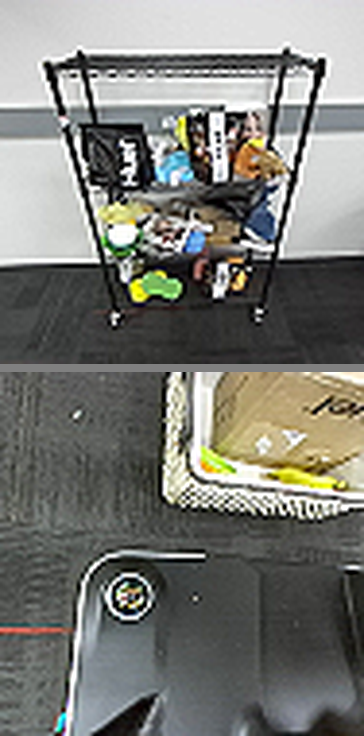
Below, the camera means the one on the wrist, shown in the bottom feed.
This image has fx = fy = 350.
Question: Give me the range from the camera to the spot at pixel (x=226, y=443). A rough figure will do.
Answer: About 672mm.

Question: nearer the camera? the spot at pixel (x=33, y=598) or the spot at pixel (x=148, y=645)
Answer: The spot at pixel (x=148, y=645).

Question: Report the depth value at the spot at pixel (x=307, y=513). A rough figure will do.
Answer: About 757mm.

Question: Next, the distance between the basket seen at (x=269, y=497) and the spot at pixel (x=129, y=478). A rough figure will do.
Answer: About 279mm.

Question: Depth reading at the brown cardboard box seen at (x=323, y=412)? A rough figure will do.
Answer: About 529mm.

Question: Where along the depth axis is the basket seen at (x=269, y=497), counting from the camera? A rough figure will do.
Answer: About 647mm.

